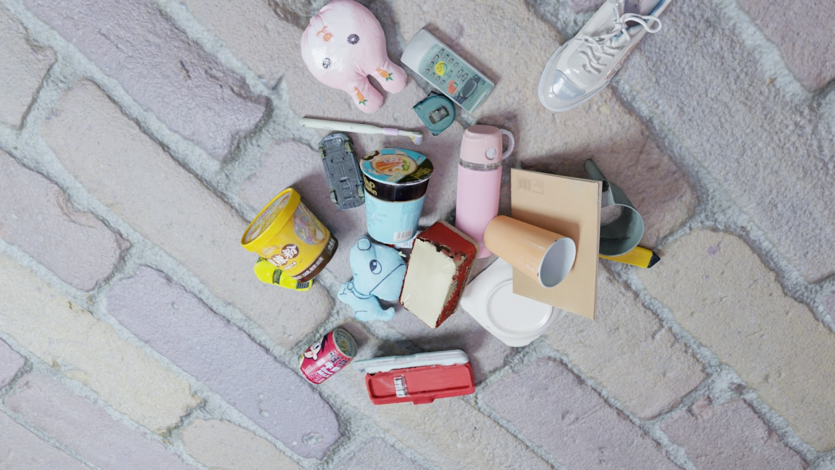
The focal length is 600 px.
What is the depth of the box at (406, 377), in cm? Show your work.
Edge pixels: (366, 384), (473, 372)
Real span ≈ 19.4 cm
Apparent span = √((473 - 366)² + (384 - 372)²) = 108 px
Distance = focal length · real span / apparent span = 600 · 19.4 / 108 = 107.8 cm
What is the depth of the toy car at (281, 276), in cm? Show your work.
Edge pixels: (253, 266), (308, 289)
Real span ≈ 10.2 cm
Apparent span = √((308 - 253)² + (289 - 266)²) = 60 px
Distance = focal length · real span / apparent span = 600 · 10.2 / 60 = 102.0 cm
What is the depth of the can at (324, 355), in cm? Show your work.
Edge pixels: (302, 375), (353, 337)
Real span ≈ 11.3 cm
Apparent span = √((353 - 302)² + (375 - 337)²) = 64 px
Distance = focal length · real span / apparent span = 600 · 11.3 / 64 = 105.9 cm
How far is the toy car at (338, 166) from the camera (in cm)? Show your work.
Edge pixels: (333, 132), (351, 208)
Real span ≈ 12.2 cm
Apparent span = √((351 - 333)² + (208 - 132)²) = 78 px
Distance = focal length · real span / apparent span = 600 · 12.2 / 78 = 93.8 cm
